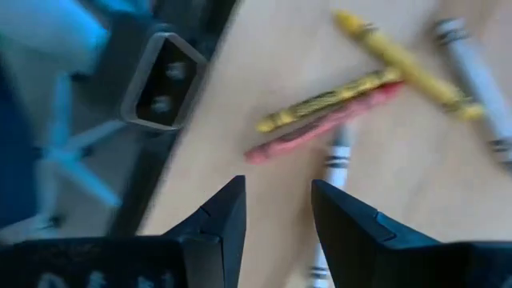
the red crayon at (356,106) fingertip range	0.067 meters.
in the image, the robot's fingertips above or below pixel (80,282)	Above.
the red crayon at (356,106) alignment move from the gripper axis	0.042 meters right; 0.025 meters up.
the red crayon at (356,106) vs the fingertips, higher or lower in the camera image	Higher.
